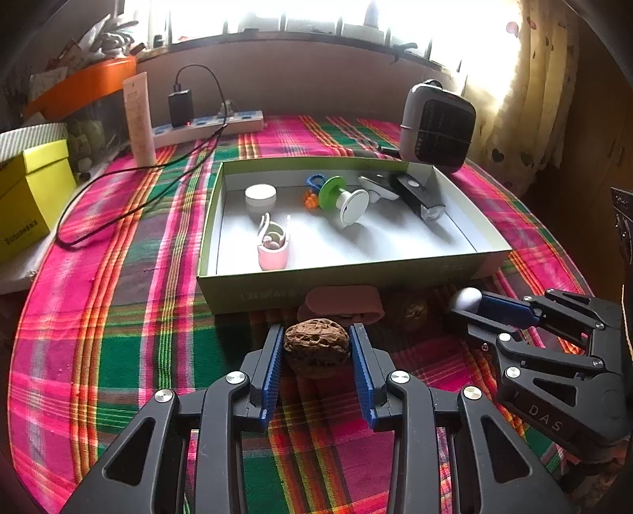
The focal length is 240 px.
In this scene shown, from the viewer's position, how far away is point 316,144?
13.50 inches

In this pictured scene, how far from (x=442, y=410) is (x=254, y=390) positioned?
6.3 centimetres

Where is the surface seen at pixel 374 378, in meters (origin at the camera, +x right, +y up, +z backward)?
(0.020, -0.038, -0.076)

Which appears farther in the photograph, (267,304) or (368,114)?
(368,114)

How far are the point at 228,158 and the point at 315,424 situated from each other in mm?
311

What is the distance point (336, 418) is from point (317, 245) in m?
0.124

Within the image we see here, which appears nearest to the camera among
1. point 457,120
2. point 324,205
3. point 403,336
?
point 403,336

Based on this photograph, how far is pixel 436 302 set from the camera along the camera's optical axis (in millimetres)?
163

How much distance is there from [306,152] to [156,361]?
0.987 feet

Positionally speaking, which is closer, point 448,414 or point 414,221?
point 448,414

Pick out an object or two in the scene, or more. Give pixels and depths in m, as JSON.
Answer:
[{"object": "pink case", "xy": [342, 307], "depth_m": 0.129}, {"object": "wrinkled walnut", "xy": [317, 348], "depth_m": 0.098}]

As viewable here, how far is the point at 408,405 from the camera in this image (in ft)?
0.204

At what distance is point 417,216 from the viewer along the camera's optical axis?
0.757 feet

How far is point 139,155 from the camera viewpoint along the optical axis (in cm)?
24.9

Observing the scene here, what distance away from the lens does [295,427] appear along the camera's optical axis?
0.104 meters

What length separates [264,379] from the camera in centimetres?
7.7

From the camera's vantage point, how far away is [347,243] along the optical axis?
0.631 feet

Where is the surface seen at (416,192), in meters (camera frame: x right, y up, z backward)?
(0.101, 0.077, -0.224)
